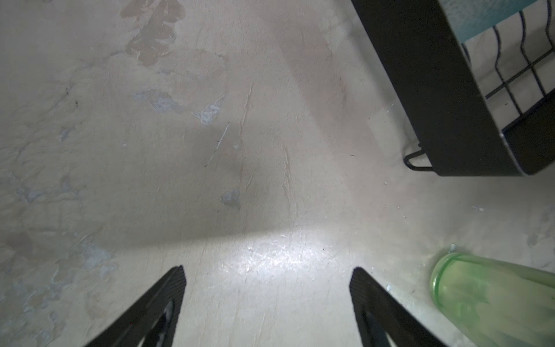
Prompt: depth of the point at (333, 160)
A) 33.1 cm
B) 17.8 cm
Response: B) 17.8 cm

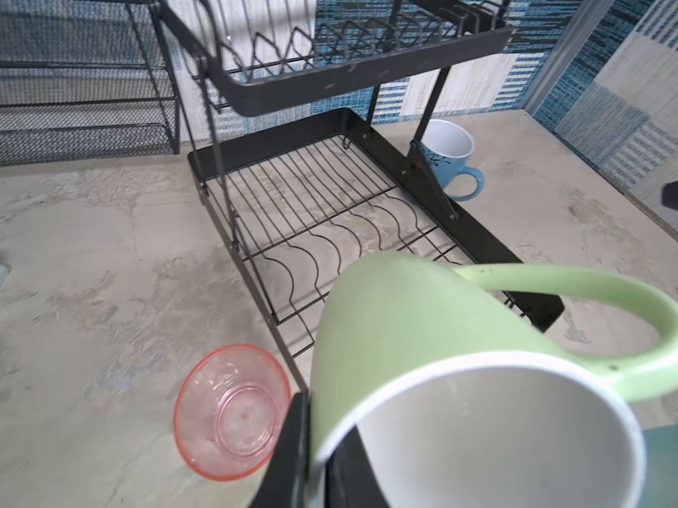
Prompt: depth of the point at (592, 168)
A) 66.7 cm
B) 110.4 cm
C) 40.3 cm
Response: A) 66.7 cm

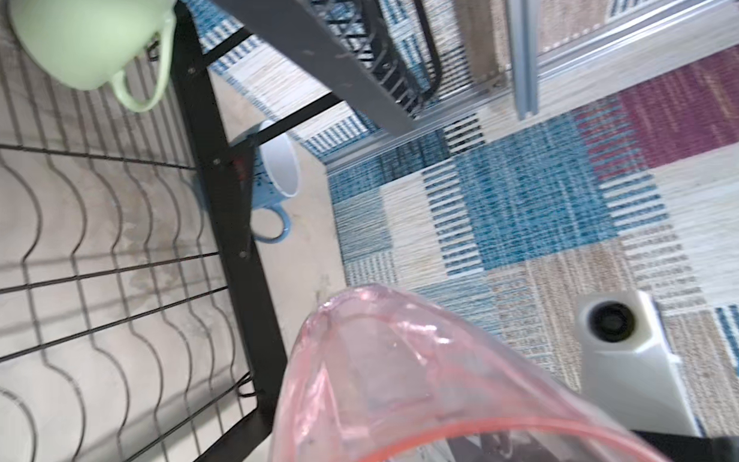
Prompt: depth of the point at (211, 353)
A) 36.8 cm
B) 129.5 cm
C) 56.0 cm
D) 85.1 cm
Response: A) 36.8 cm

